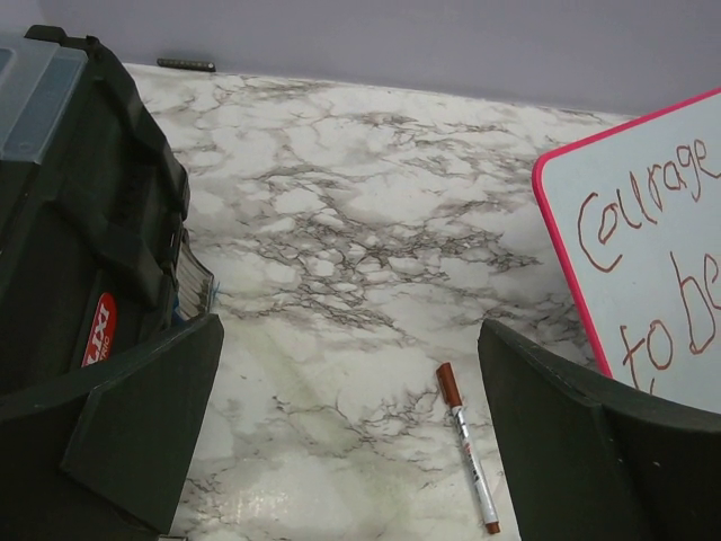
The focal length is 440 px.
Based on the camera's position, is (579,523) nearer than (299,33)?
Yes

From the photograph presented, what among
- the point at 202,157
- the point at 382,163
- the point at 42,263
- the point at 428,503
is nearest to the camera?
the point at 42,263

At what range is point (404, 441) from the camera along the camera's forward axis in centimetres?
37.4

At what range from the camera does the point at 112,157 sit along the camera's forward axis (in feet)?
0.901

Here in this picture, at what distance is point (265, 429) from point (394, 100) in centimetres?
51.3

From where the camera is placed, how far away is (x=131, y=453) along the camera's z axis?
9.2 cm

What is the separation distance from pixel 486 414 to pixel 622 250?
0.597ft

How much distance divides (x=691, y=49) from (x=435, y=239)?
55.6cm

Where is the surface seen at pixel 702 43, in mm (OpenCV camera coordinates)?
(524, -359, 677)

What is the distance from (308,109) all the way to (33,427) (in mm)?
611

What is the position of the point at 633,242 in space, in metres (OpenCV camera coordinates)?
(0.224, -0.027, 0.363)

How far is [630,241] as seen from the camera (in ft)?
1.188

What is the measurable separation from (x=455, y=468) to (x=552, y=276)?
25.7 cm

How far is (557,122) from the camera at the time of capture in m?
0.707

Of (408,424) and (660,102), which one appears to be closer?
(408,424)

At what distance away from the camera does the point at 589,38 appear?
25.83 inches

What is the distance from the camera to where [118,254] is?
0.250 meters

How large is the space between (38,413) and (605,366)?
0.355 m

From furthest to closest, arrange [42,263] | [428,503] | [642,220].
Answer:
[642,220]
[428,503]
[42,263]

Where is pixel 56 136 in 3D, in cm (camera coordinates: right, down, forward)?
(-16.2, -7.3, 23.1)

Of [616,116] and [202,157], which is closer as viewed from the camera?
[202,157]

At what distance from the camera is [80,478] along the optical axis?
75 millimetres

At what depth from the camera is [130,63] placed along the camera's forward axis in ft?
2.046
